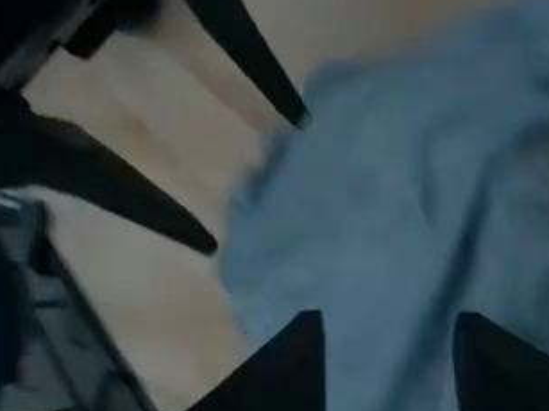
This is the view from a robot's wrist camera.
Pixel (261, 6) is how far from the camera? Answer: approximately 285 mm
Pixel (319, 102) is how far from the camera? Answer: approximately 240 mm
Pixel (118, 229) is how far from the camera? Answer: approximately 408 mm
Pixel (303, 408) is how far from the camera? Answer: approximately 83 mm
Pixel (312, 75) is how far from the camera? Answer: approximately 258 mm
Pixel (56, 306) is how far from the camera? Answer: approximately 490 mm
